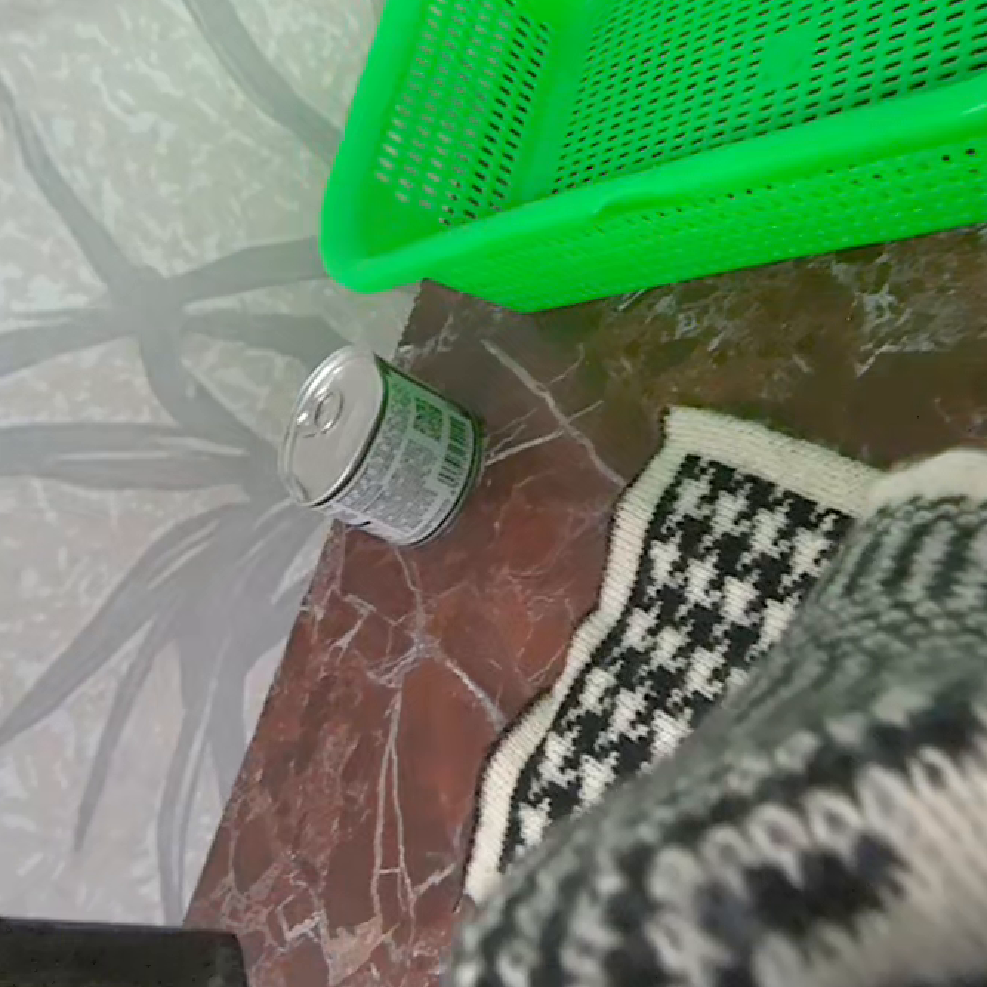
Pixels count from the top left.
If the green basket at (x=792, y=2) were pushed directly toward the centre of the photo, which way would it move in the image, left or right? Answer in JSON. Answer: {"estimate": "left"}
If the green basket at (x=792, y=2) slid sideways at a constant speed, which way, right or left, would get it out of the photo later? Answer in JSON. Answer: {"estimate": "left"}
